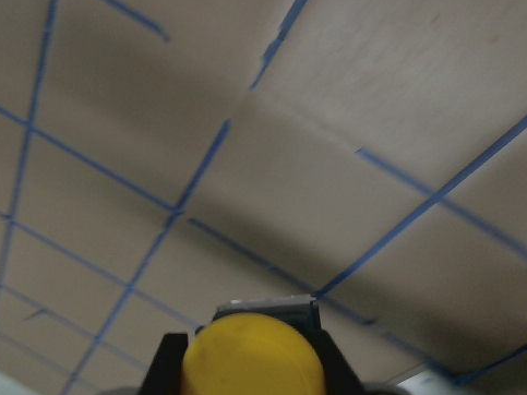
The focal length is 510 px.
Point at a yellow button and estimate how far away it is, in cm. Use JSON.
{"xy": [253, 378], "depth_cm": 12.7}
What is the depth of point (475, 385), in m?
0.741
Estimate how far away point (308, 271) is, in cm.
70.8
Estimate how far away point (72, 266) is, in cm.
91.4
